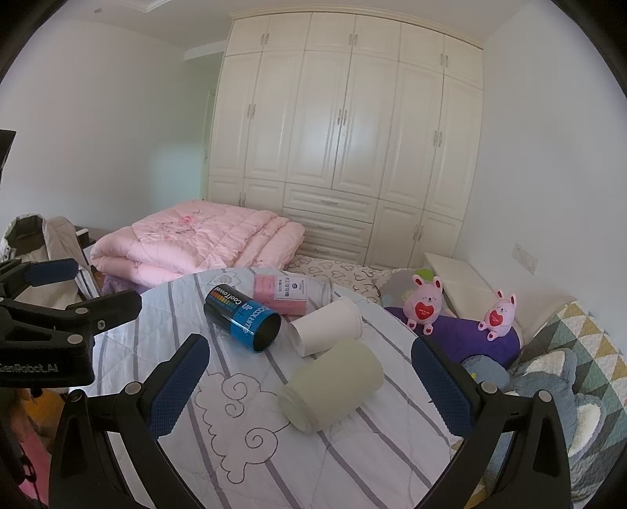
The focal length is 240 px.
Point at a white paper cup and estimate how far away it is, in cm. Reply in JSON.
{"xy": [327, 325], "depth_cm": 32.7}
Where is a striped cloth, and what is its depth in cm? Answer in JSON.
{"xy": [353, 462], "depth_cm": 18.9}
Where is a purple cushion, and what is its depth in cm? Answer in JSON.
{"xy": [470, 339], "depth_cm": 62.0}
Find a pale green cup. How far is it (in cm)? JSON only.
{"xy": [333, 386], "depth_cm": 22.3}
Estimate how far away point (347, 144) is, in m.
1.722
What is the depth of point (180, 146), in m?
2.478
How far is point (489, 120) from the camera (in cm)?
122.7
